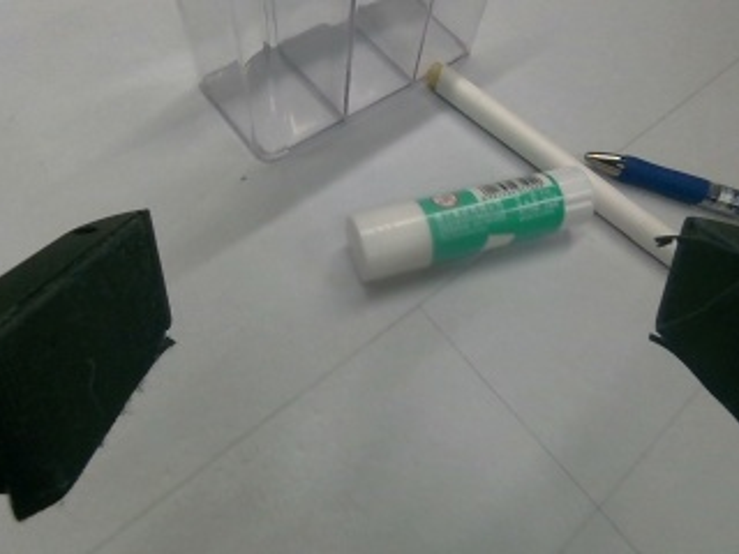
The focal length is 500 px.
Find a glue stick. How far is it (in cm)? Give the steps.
Location: (467, 225)
Opposite edges: (462, 190), (479, 250)
Size in pixels = sqrt((479 - 462)**2 + (250 - 190)**2) = 62 px
Actual size ~ 2.3 cm
Distance from the camera = focal length * actual size / size in pixels = 500 * 2.3 / 62 = 18.5 cm
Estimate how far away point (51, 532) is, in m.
0.147
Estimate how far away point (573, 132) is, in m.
0.240
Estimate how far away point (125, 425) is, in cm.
16.2
